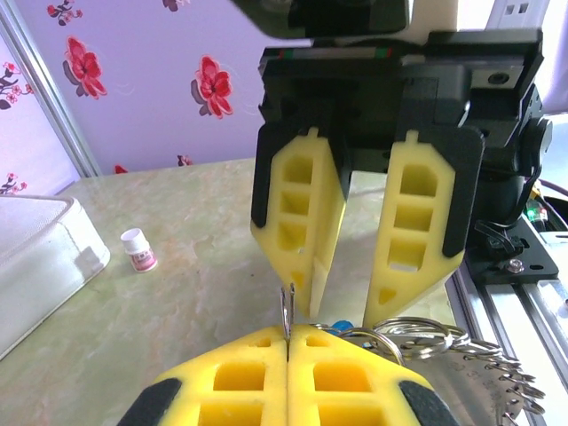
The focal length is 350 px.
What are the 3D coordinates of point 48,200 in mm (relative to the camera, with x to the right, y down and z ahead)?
(-313, -17, 459)

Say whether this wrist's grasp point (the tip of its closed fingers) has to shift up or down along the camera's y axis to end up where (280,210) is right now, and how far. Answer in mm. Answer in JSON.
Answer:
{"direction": "up", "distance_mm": 30}

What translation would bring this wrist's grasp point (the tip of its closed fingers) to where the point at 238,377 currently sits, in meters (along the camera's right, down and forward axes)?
(-0.011, 0.005, -0.023)

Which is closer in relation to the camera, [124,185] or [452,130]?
[452,130]

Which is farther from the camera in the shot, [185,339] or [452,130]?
[185,339]

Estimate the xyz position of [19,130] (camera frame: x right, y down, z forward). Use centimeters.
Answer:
(-52.6, -16.2, 68.5)

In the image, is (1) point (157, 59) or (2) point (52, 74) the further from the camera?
(2) point (52, 74)

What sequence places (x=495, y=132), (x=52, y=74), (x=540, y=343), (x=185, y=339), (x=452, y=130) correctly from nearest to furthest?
(x=452, y=130)
(x=495, y=132)
(x=540, y=343)
(x=185, y=339)
(x=52, y=74)

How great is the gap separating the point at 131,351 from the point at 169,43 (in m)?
0.56

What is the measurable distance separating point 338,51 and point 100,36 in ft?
2.36

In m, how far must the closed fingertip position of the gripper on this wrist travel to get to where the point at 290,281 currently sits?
0.03

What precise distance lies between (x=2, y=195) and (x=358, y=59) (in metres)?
0.58

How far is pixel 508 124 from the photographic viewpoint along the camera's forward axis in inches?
5.05

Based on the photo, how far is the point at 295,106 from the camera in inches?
5.24

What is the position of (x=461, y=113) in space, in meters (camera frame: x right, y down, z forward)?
(0.054, -0.030, 0.106)

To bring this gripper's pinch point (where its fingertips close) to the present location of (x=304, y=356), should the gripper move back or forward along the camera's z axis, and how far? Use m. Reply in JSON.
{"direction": "back", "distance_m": 0.022}

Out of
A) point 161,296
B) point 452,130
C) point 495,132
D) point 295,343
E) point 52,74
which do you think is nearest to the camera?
point 295,343

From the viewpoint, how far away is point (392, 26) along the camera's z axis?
105 millimetres

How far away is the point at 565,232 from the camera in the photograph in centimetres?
35.3

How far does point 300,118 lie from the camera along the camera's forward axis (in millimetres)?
125

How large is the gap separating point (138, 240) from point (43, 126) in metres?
0.51

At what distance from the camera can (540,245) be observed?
1.097 ft

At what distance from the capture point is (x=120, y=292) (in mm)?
413

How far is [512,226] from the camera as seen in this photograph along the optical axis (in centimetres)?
35.6

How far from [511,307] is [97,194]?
702 mm

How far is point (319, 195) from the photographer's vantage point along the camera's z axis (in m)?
0.12

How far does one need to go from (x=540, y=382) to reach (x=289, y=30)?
0.916 ft
